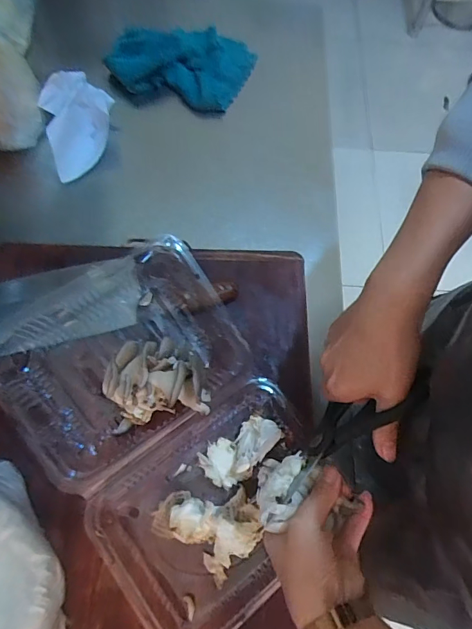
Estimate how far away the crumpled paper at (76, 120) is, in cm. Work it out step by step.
Endpoints: (73, 71), (73, 182)
True size ≈ 15.6 cm
Apparent size = 182 - 71 = 111 px
Focal length ≈ 420 px
Distance = focal length × true size / apparent size = 420 × 15.6 / 111 = 59.0 cm
